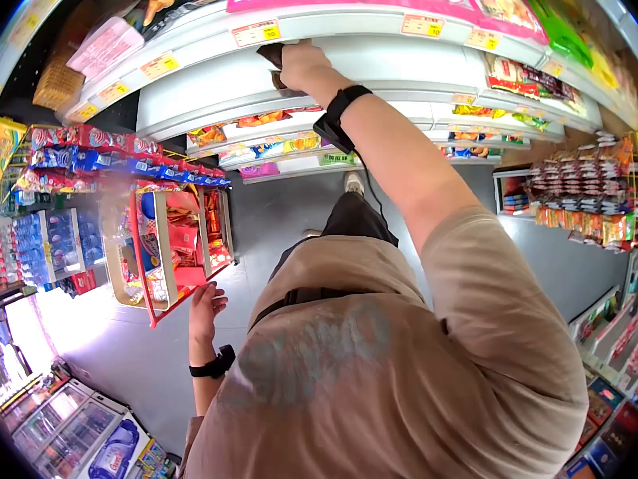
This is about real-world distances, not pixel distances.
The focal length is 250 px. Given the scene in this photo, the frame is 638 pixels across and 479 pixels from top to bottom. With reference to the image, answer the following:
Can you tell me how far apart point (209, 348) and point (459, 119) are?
2.944ft

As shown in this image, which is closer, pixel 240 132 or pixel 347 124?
pixel 347 124

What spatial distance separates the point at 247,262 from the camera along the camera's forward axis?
1.413 meters

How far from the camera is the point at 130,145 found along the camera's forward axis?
0.357 m

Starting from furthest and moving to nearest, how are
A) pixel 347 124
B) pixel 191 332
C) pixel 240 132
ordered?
pixel 240 132, pixel 191 332, pixel 347 124

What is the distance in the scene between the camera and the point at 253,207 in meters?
1.363

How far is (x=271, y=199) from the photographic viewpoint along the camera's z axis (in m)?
1.352

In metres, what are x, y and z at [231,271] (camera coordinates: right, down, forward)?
(-0.533, 0.197, 1.422)

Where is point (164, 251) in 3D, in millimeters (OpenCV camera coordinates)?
(-482, 43, 656)

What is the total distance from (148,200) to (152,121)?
316mm

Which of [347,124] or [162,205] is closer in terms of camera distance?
[347,124]

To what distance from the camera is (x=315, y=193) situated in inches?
54.11

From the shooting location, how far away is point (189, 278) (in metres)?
0.899

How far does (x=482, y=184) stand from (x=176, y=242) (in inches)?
73.73

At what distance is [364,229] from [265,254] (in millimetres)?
965

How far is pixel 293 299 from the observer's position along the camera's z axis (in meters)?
0.345

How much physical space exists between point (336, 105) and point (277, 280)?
0.971 feet

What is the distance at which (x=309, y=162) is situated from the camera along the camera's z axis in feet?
3.894

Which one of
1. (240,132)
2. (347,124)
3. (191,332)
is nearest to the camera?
(347,124)

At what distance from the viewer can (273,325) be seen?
0.307 metres

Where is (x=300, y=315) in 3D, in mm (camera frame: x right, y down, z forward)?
(-24, 96, 303)

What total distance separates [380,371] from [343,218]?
483mm
